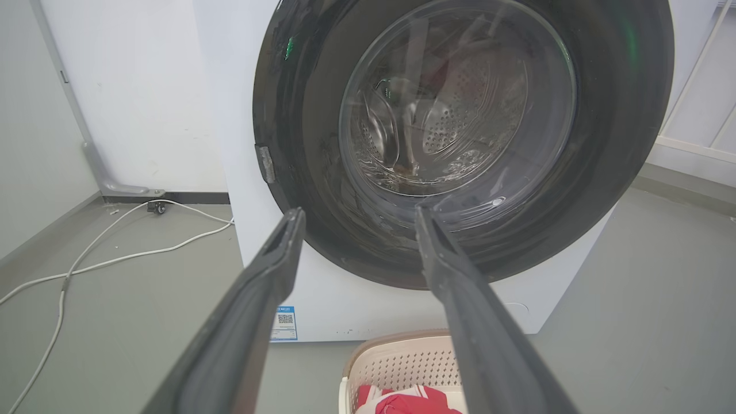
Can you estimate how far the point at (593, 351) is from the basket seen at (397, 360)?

Roughly 0.486 meters.

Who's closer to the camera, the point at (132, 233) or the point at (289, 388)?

The point at (289, 388).

